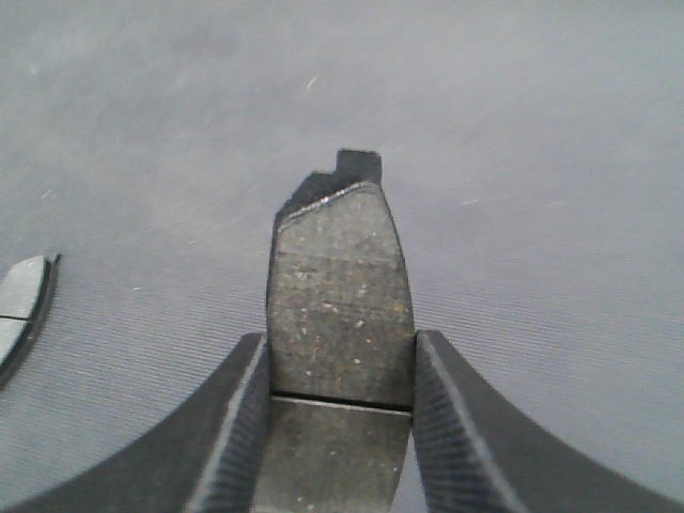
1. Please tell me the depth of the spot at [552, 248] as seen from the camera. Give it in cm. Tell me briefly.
In camera coordinates, the spot at [552, 248] has a depth of 34.8 centimeters.
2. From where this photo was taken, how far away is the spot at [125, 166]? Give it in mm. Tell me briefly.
In this image, the depth of the spot at [125, 166] is roughly 435 millimeters.
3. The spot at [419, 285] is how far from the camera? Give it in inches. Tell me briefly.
The spot at [419, 285] lies at roughly 13.6 inches from the camera.
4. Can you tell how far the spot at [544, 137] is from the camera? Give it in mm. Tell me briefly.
The spot at [544, 137] has a depth from the camera of 399 millimeters.
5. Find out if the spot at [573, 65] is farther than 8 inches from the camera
yes
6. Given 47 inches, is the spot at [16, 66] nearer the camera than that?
yes
